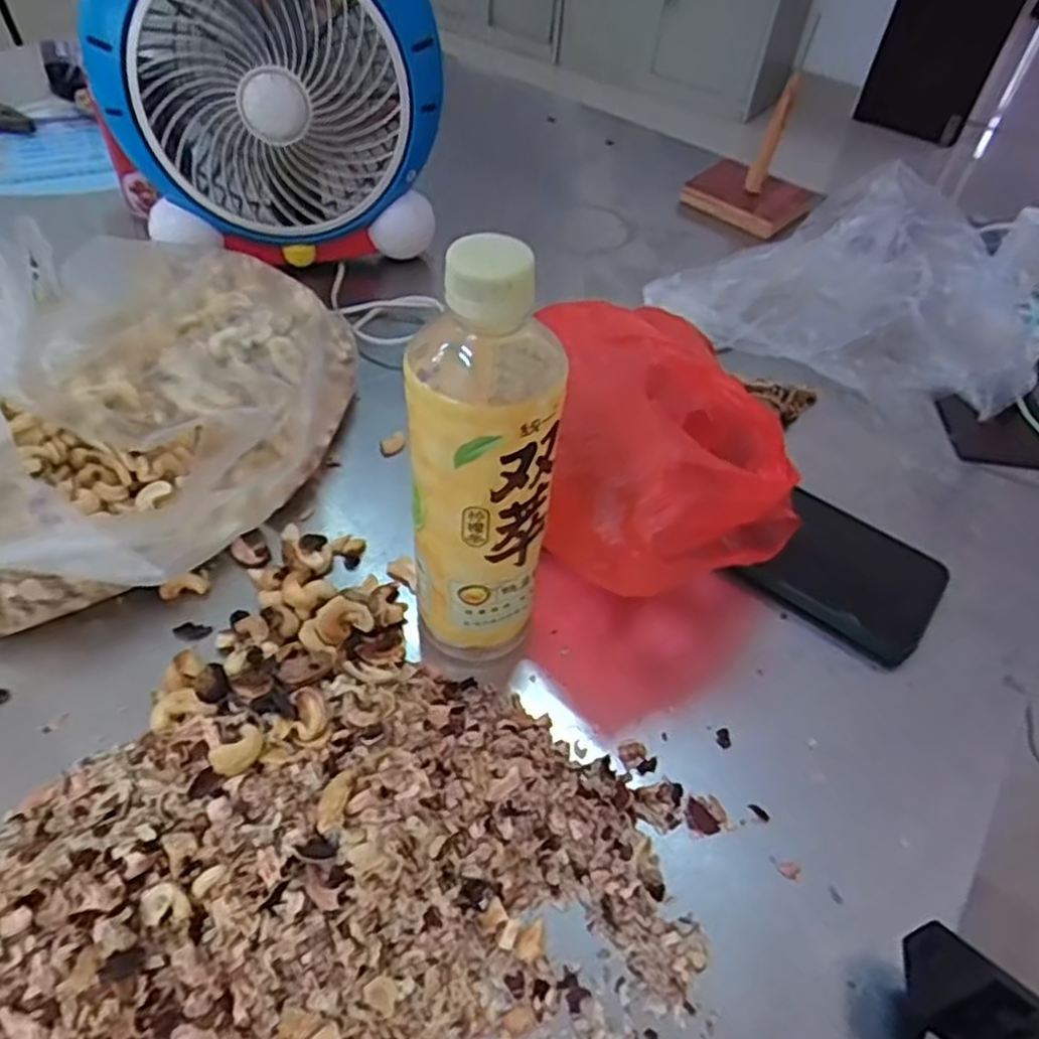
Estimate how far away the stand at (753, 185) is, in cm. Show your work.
Edge pixels: (801, 78), (679, 201)
Physical size ≈ 16.4 cm
Apparent size = √((801 − 679)² + (201 − 78)²) = 173 px
Focal length ≈ 750 px
Distance from the camera = focal length × physical size ÷ apparent size = 750 × 16.4 ÷ 173 = 71.1 cm
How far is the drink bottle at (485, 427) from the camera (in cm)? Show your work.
Edge pixels: (485, 232), (485, 670)
Physical size ≈ 19.1 cm
Apparent size = 670 − 232 = 438 px
Distance from the camera = focal length × physical size ÷ apparent size = 750 × 19.1 ÷ 438 = 32.7 cm
